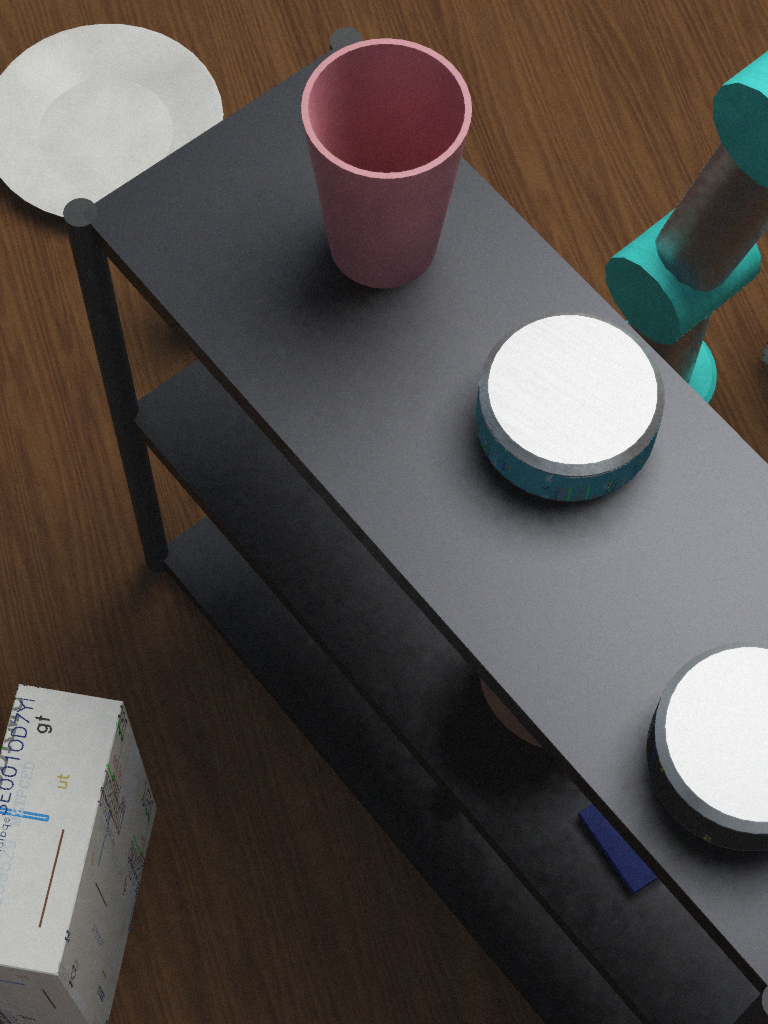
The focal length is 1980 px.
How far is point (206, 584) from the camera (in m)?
1.349
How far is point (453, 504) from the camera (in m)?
0.916
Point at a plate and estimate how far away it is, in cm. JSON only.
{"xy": [98, 111], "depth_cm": 152.7}
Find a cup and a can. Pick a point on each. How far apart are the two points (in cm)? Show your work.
Cup: pixel (385, 132), depth ~ 94.1 cm
Can: pixel (569, 406), depth ~ 89.9 cm
Offset across the image ~ 15.6 cm
Depth offset = 94.1 - 89.9 = 4.2 cm
Distance = sqrt(offset across the image**2 + depth offset**2) = sqrt(15.6**2 + 4.2**2) = 16.2 cm
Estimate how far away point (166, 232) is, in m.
0.976
